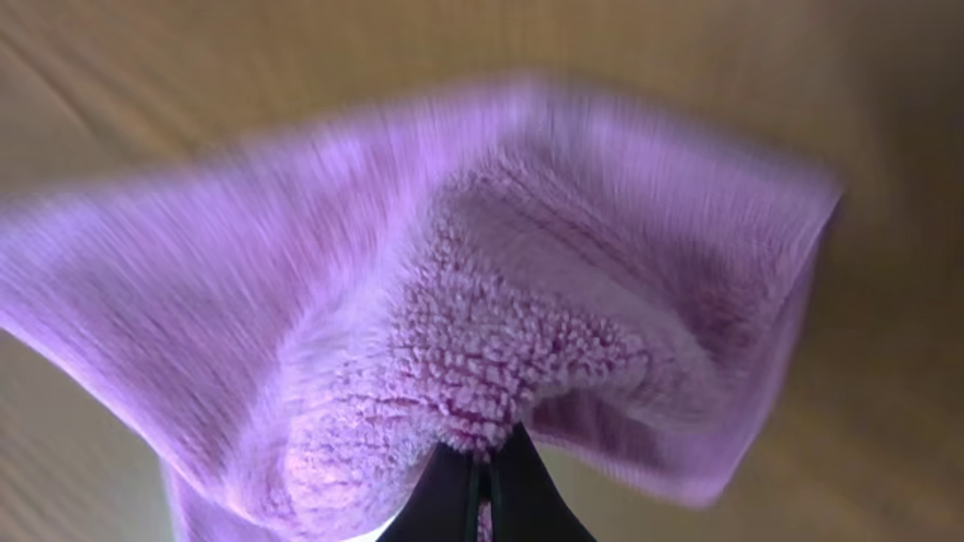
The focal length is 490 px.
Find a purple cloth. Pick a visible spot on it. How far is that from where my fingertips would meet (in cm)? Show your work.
Where the fingertips would meet: pixel (476, 448), depth ≈ 9.5 cm
Purple cloth: pixel (309, 280), depth ≈ 20.1 cm
Forward = object depth − fingertip depth = 20.1 − 9.5 = 10.6 cm
Right of the fingertips ≈ -6.9 cm
Down from the fingertips ≈ -3.0 cm
Distance = √(forward² + right² + down²) = √(10.6² + (-6.9)² + (-3.0)²) = 13.0 cm
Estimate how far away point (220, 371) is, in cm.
20.7
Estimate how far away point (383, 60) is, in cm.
20.2
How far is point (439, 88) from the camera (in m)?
0.20
